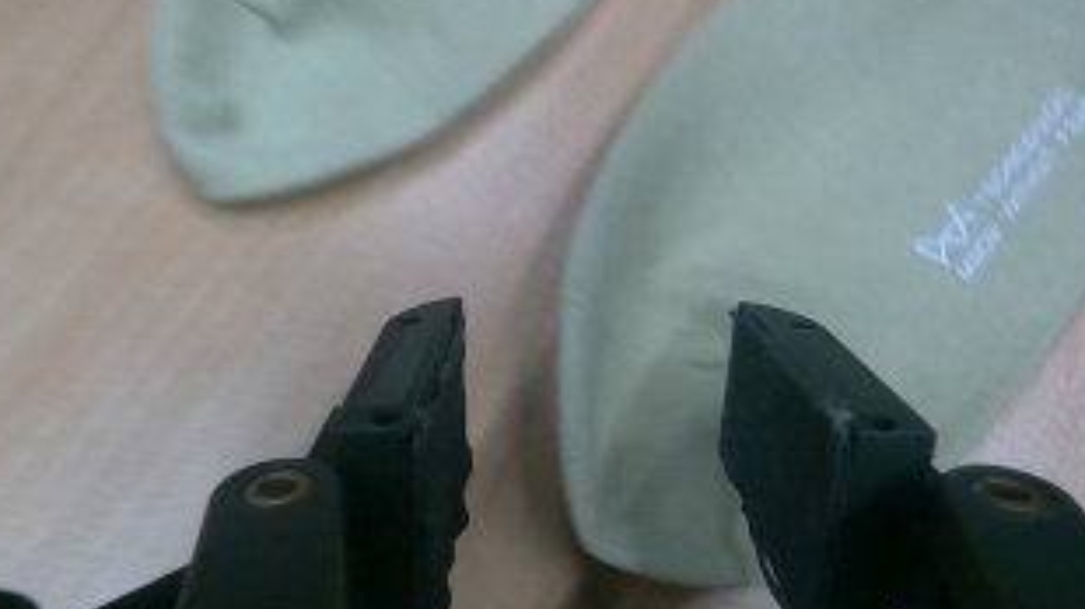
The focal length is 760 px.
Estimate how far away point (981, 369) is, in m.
0.120
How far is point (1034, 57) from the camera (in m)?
0.140
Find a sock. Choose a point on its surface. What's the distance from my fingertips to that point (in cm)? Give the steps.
Where the fingertips would meet: pixel (593, 390), depth ≈ 11.4 cm
Sock: pixel (887, 152), depth ≈ 13.4 cm
Forward = object depth − fingertip depth = 13.4 − 11.4 = 2.0 cm
Right of the fingertips ≈ 5.4 cm
Down from the fingertips ≈ -4.1 cm
Straight-line distance = √(forward² + right² + down²) = √(2.0² + 5.4² + (-4.1)²) = 7.1 cm
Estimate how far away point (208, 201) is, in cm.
13.2
